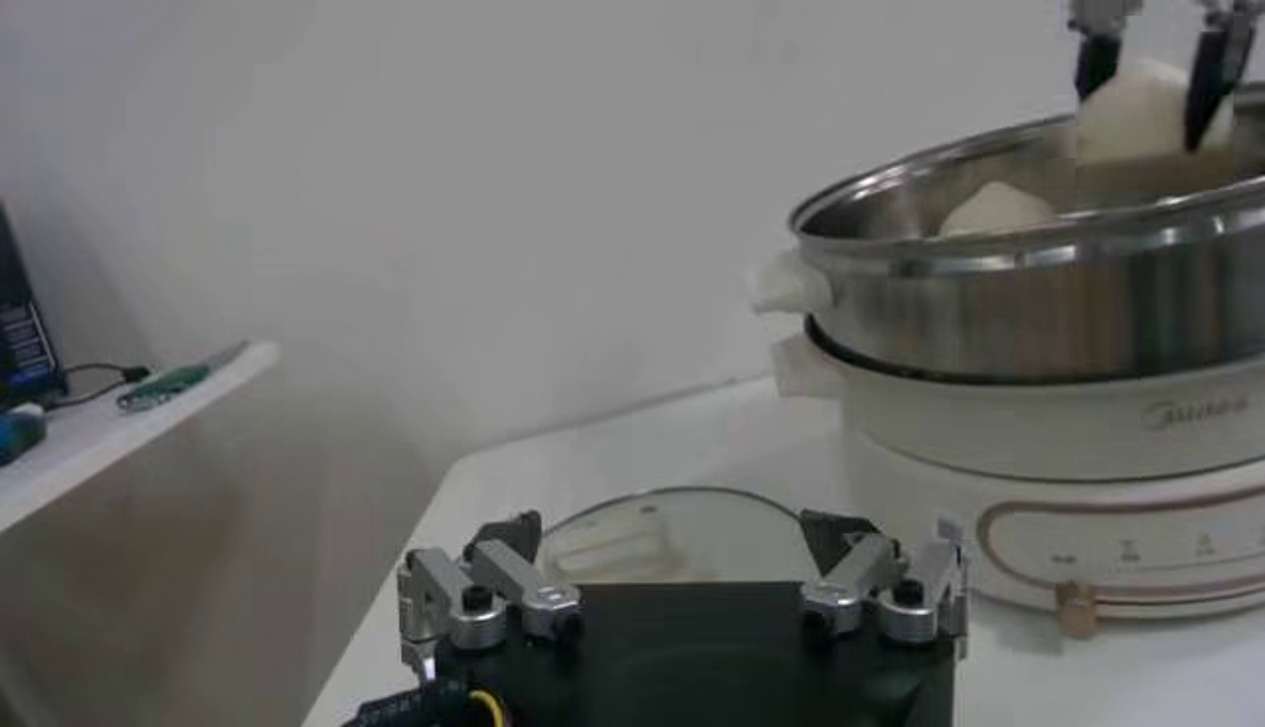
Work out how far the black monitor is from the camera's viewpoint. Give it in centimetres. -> 68.3
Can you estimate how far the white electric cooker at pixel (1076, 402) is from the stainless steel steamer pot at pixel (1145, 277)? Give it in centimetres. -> 6.1
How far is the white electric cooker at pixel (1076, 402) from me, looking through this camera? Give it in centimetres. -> 29.1
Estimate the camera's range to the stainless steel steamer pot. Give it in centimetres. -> 25.8
